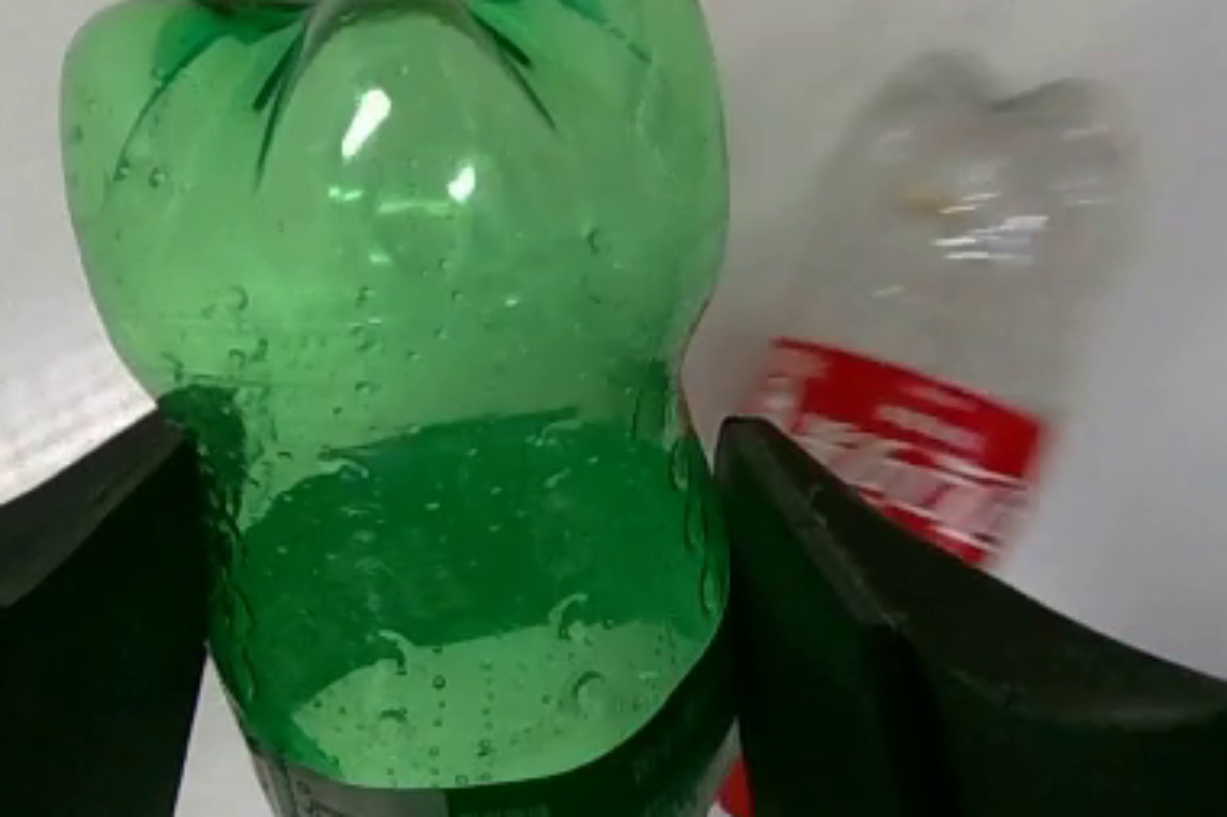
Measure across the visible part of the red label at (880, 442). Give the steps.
Actual size ≈ 5.4 cm
Edge pixels: (756, 396), (1025, 497)
Size in pixels = √((1025 - 756)² + (497 - 396)²) = 287 px
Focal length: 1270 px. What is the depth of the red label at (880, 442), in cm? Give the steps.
Depth = focal length × actual size / size in pixels = 1270 × 5.4 / 287 = 23.9 cm
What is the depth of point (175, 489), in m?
0.125
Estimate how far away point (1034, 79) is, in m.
0.299
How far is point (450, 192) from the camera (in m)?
0.110
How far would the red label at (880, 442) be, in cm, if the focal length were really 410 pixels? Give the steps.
Depth = focal length × actual size / size in pixels = 410 × 5.4 / 287 = 7.7 cm
